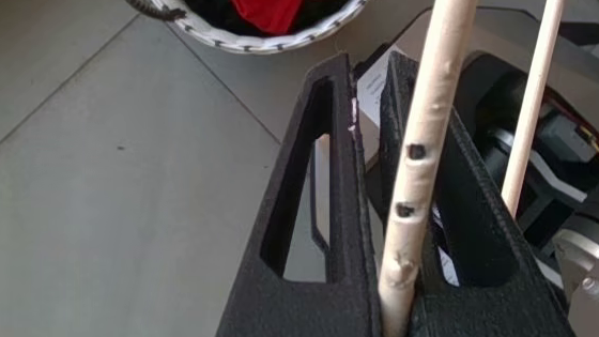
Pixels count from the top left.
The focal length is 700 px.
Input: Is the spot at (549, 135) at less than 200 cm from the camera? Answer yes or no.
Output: yes
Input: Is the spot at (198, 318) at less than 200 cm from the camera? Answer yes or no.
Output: yes
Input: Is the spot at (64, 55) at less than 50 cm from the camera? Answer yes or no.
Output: no
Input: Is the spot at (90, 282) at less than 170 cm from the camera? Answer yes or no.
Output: yes
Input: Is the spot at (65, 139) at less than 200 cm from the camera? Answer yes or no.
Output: yes
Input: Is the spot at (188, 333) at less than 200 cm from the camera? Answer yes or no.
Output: yes
